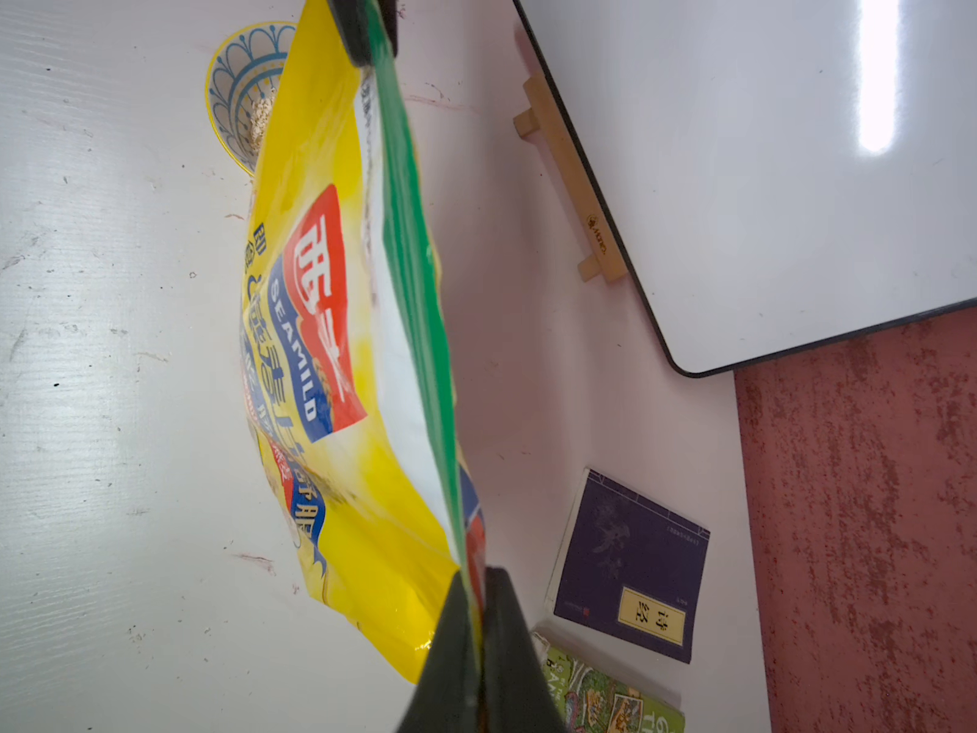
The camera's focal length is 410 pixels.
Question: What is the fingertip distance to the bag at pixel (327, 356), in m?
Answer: Around 0.076 m

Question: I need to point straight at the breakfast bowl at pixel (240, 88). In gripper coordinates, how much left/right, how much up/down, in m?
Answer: 0.172 m left / 0.118 m up

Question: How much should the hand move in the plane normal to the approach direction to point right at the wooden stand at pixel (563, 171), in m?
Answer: 0.079 m right / 0.061 m up

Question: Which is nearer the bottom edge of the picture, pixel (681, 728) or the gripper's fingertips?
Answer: Pixel (681, 728)

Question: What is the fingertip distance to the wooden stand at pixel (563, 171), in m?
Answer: Around 0.373 m

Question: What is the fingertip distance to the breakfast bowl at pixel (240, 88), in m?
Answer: Around 0.349 m

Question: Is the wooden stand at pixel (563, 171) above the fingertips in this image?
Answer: Yes

